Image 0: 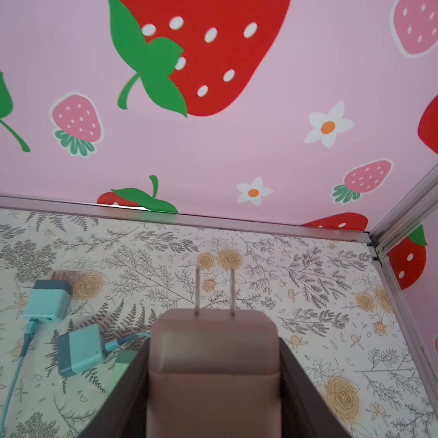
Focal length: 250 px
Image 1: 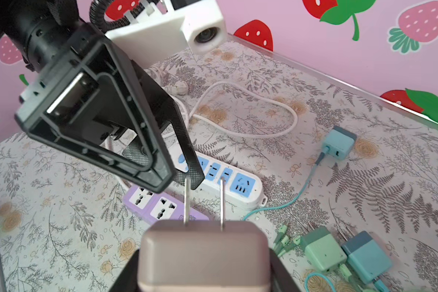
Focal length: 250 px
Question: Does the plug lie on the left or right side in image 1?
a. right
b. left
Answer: a.

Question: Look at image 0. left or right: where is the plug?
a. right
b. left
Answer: b.

